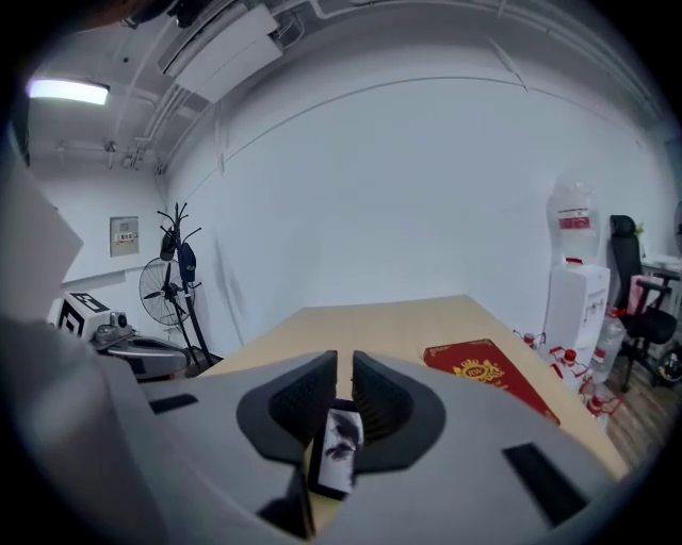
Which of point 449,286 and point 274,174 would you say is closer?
point 449,286

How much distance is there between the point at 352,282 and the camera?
935mm

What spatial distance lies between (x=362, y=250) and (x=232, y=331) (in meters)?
1.526

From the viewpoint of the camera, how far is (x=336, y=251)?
3.068 ft

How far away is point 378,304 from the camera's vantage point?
2.873ft

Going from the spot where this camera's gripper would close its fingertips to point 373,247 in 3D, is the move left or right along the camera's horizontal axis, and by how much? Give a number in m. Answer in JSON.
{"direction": "right", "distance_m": 0.169}

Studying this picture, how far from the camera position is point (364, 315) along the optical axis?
0.763 metres

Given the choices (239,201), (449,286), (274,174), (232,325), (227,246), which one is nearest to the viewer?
(449,286)

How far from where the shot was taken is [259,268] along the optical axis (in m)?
1.145

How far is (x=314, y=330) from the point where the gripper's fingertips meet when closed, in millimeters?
627

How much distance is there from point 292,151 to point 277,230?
560 mm

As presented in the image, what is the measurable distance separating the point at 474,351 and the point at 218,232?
1.839 meters

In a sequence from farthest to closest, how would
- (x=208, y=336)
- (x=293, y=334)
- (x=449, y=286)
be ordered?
(x=208, y=336) > (x=449, y=286) > (x=293, y=334)

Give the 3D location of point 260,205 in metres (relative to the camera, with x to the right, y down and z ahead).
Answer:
(-0.614, -0.495, 1.057)

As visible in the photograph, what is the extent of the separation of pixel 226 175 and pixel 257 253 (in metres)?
0.856

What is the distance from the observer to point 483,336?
0.383m

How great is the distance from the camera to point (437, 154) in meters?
0.676

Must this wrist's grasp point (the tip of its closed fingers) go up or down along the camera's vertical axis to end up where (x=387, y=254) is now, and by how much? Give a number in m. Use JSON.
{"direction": "up", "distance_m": 0.151}

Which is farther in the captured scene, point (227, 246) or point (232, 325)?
point (232, 325)

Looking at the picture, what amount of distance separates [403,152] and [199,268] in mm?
2162

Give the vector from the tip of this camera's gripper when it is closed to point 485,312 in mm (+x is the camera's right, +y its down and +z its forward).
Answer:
(576, 106, 409)

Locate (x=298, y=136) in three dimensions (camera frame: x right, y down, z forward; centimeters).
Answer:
(-30.8, -93.5, 88.5)

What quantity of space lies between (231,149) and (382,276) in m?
1.724

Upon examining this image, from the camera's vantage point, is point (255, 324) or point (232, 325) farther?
point (232, 325)

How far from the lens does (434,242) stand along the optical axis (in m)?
0.764

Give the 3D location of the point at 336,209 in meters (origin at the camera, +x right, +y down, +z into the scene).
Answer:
(-0.045, -0.371, 0.894)

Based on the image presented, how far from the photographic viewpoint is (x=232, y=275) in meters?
1.264
